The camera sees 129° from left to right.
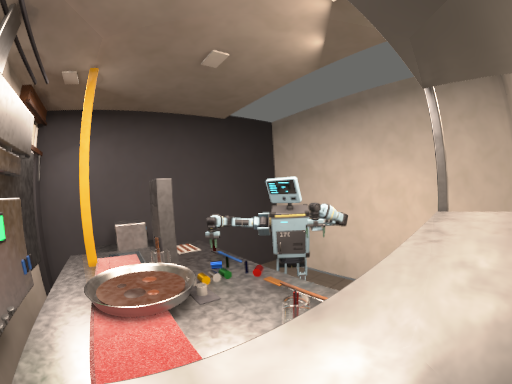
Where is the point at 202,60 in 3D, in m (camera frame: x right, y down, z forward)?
(-0.552, -1.356, 2.027)

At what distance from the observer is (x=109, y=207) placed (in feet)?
9.458

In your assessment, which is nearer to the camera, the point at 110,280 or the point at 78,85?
the point at 110,280

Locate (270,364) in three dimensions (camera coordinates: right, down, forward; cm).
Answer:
(0.8, 9.4, 9.9)

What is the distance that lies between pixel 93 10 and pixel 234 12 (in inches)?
42.63

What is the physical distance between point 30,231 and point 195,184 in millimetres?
2667

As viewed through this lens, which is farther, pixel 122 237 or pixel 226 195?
pixel 226 195

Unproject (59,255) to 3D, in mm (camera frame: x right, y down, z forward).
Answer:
(-2872, 928, 2348)

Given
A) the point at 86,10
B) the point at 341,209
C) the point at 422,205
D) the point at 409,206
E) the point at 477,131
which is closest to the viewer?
the point at 86,10

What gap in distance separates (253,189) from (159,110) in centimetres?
229.9

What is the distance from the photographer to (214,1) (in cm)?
120.0

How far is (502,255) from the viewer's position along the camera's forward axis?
149 mm

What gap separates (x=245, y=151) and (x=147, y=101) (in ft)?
6.916

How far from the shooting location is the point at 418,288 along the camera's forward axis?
0.500 feet

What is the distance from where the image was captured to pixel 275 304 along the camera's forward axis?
1.149 m

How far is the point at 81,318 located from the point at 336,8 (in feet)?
8.691

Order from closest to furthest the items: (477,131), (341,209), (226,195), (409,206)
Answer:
(477,131), (409,206), (341,209), (226,195)

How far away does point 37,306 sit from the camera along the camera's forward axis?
158.3cm

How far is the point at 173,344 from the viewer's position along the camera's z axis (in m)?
0.745

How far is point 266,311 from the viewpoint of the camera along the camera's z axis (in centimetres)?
107.8

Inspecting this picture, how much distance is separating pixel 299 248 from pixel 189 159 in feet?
8.203

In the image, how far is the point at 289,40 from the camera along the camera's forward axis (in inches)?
69.27
